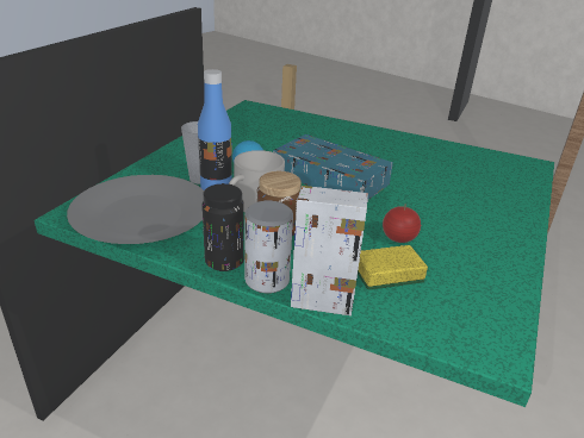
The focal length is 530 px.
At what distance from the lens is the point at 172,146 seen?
1.188m

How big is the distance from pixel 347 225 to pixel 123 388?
96.7 centimetres

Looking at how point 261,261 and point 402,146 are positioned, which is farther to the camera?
point 402,146

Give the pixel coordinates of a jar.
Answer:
(223, 226)

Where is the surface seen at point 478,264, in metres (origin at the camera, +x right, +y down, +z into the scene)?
(0.300, 0.074, 0.850)

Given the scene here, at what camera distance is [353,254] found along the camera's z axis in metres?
0.675

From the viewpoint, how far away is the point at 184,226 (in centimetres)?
87.7

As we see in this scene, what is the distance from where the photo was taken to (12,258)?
1.051 meters

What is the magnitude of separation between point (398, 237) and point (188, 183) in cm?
40.5

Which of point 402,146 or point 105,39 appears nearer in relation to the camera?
point 105,39

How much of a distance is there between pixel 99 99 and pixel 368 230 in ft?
2.209

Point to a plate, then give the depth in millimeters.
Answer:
(137, 210), 937 millimeters

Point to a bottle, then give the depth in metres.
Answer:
(213,135), 0.925 metres

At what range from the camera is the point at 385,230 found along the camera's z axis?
2.889 ft

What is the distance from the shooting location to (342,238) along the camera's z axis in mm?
666

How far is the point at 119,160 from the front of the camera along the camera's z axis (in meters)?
1.276

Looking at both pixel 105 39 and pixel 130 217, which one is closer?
pixel 130 217

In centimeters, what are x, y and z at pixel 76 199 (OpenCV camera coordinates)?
(-38.1, -3.5, 92.7)

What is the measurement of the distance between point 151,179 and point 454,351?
0.635 meters

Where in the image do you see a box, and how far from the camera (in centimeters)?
[327,249], 67.8 centimeters

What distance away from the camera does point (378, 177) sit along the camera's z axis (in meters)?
1.018
